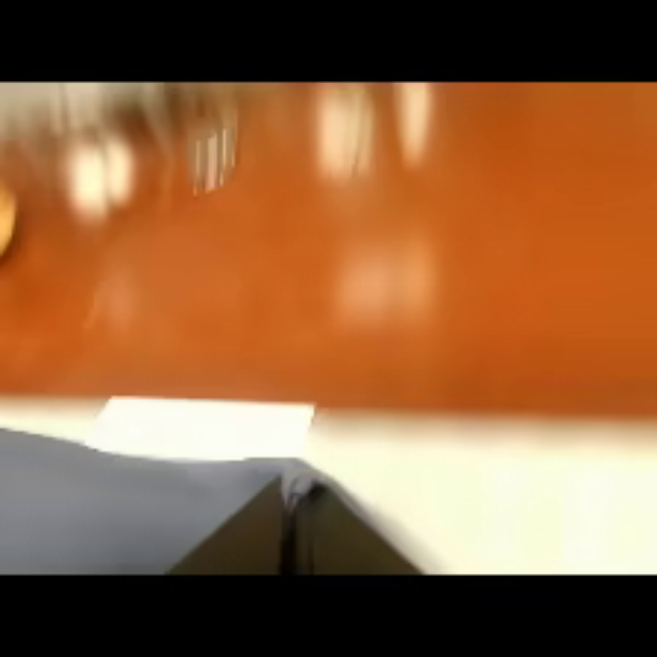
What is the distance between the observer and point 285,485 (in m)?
0.190

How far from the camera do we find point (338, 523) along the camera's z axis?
15.8 centimetres

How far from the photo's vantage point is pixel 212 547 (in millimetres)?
142

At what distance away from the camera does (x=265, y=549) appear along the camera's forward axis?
14.4cm

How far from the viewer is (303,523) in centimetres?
17.2

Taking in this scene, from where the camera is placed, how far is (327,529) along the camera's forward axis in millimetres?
154
